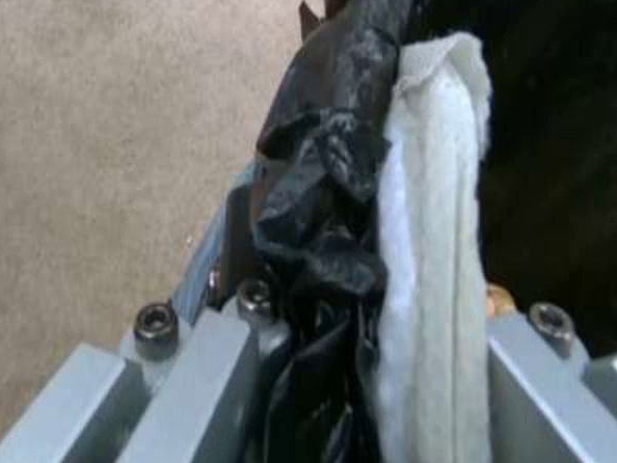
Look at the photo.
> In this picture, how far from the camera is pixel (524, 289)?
Looks like 0.24m.
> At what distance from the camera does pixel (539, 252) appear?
0.23m or so.
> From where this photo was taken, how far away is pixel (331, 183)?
0.10m from the camera.
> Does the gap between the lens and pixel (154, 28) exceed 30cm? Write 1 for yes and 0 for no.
1
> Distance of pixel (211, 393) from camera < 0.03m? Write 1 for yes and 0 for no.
0
